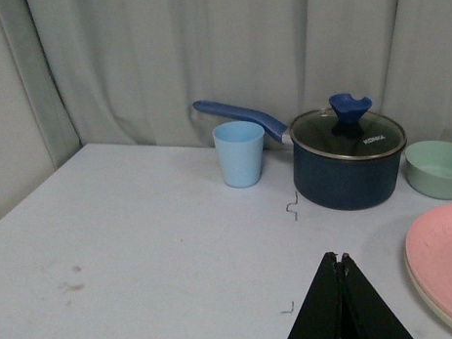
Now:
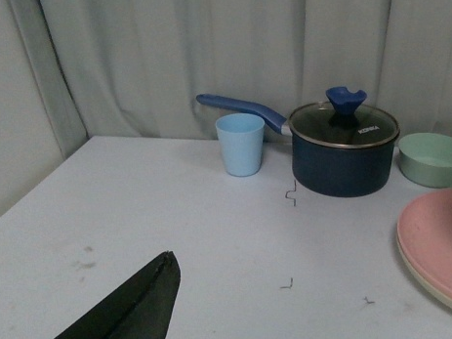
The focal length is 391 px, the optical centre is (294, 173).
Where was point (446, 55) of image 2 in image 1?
out of view
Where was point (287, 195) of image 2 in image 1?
[288, 208]
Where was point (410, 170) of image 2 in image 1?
[417, 181]
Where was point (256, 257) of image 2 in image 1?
[254, 277]
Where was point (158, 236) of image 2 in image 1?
[151, 254]
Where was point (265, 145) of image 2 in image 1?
[265, 153]
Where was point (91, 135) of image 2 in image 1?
[84, 143]
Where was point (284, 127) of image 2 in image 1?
[285, 136]
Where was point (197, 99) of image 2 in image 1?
[194, 105]
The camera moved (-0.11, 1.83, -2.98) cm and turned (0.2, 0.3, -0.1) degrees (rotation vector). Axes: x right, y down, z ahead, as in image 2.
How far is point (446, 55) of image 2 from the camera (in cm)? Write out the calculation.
Match in image 1: out of view, so can't triangulate
Estimated depth ≈ 60.9 cm
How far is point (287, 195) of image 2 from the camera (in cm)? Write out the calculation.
Match in image 1: (288, 208)
Lens distortion: small
With the camera's turn undone = (288, 208) rotated by (-0.2, -0.3, 0.1) degrees = (286, 209)
Parallax in y = 209 − 195 = 14 px
Pixels from centre = 209 − 173 = 36 px
Depth = (focal length × move down − pixels from centre × move ahead) ÷ parallax = (391 × 1.83 − 36 × (-2.98)) ÷ 14 = (715.53 − (-107.28)) ÷ 14 = 822.81 ÷ 14 = 58.8 cm
